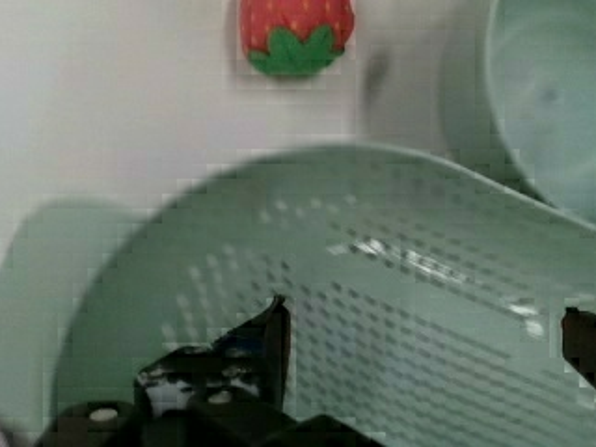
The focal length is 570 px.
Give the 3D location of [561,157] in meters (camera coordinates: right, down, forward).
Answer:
(0.152, -0.038, 0.327)

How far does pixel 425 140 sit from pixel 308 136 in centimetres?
6.0

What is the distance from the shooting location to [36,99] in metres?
0.279

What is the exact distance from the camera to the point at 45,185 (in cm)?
27.9

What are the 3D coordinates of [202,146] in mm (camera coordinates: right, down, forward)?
(-47, -38, 284)

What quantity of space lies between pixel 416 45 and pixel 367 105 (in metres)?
0.040

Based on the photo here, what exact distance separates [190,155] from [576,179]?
216mm

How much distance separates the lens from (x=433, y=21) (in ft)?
0.968

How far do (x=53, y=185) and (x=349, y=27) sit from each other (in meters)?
0.162

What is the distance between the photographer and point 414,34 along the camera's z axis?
29.4 centimetres

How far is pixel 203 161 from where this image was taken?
0.284m

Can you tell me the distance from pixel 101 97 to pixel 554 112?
24.7 centimetres

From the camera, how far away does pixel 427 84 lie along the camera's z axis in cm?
29.4

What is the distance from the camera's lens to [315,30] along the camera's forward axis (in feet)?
0.893

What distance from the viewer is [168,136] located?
283mm

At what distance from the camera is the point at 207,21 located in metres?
0.284

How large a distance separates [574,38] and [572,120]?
46mm

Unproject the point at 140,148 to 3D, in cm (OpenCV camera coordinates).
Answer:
(-7.7, -3.7, 28.2)
